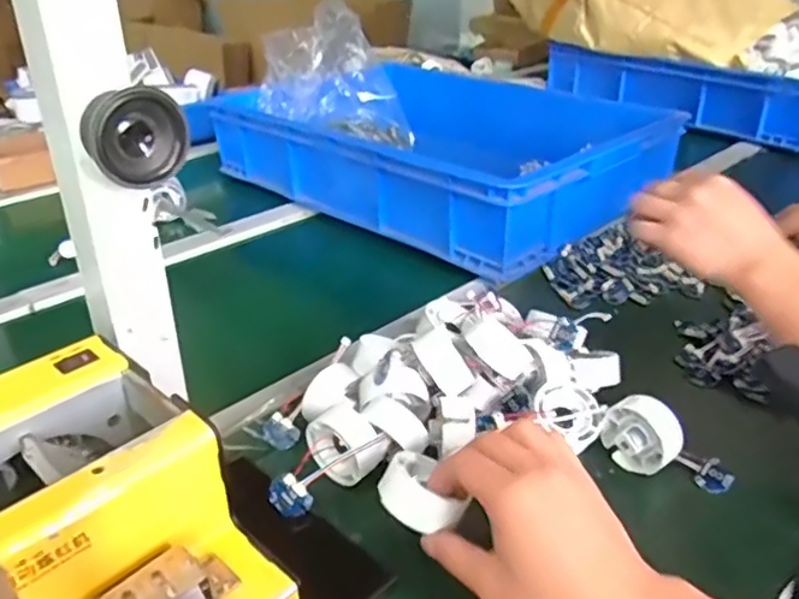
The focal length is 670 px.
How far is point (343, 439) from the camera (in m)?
0.472
